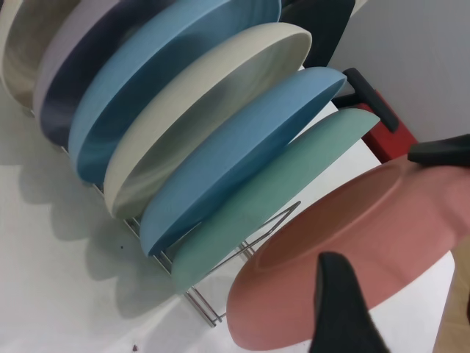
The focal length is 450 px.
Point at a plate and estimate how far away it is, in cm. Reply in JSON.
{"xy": [258, 132], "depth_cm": 26.6}
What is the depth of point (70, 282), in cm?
34.0
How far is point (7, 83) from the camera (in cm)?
32.8
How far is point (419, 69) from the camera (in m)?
1.773
